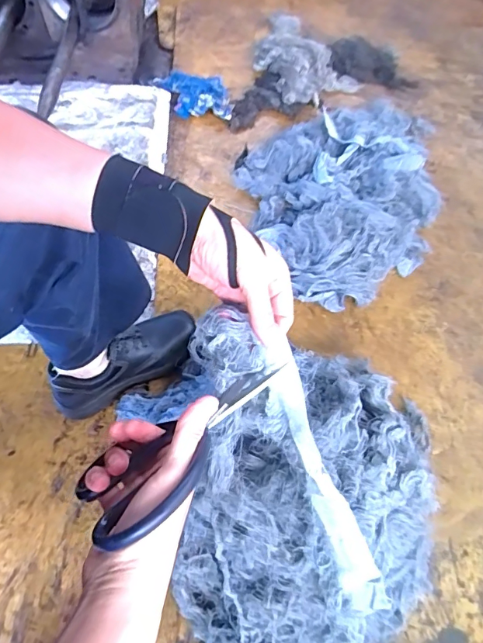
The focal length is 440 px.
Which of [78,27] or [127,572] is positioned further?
[78,27]

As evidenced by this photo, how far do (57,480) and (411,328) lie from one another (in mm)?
684

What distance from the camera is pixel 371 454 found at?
1.876 ft

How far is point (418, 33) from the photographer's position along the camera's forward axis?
4.123 ft

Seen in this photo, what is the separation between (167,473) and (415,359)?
66.2 cm

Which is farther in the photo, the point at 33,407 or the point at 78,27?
the point at 78,27

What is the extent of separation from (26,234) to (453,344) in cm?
75.7

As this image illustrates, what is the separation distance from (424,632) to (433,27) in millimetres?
1454

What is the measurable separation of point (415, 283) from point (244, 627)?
2.239 ft

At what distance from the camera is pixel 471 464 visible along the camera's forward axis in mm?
736

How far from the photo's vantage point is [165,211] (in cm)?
32.8

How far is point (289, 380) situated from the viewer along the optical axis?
0.375 meters

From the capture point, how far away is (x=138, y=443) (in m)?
0.352

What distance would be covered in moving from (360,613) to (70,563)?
0.409 m

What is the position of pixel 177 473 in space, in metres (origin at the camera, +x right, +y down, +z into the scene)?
(-0.040, 0.097, 0.278)

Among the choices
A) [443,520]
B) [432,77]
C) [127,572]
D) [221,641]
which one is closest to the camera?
[127,572]

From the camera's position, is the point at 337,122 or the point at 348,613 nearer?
the point at 348,613

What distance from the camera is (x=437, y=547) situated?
67.2 centimetres

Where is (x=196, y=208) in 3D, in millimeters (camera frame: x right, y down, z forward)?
(-34, -85, 333)

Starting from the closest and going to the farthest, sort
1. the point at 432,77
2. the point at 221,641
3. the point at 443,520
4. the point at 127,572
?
1. the point at 127,572
2. the point at 221,641
3. the point at 443,520
4. the point at 432,77

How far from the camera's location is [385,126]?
3.456 feet

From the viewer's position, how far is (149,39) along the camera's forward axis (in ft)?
4.324

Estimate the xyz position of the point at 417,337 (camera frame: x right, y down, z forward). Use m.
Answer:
(0.340, 0.032, 0.842)
